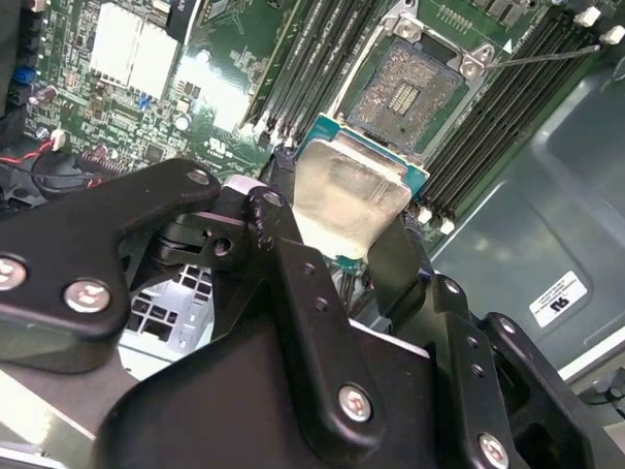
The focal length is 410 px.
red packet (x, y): can't see any red packet
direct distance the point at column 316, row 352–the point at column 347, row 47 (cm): 21.7
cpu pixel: column 348, row 194
